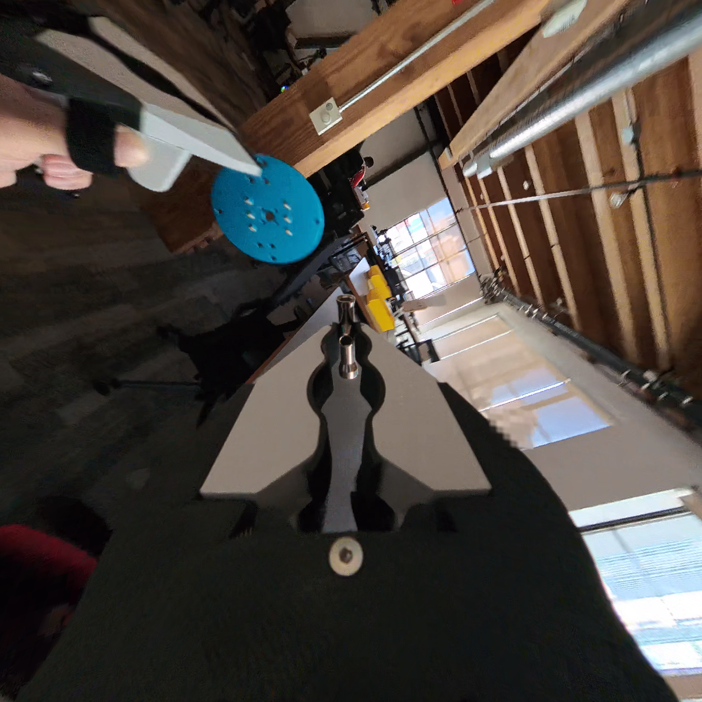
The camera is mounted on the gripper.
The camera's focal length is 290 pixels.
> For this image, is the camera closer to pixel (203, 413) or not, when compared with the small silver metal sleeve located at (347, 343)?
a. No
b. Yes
a
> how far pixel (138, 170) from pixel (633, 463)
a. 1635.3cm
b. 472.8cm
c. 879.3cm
b
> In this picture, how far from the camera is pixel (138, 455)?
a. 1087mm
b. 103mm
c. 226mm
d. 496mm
a
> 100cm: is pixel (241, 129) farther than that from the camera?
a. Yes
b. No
a
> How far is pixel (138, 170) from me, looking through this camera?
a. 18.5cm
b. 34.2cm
a
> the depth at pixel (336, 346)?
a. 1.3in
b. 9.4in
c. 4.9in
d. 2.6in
c
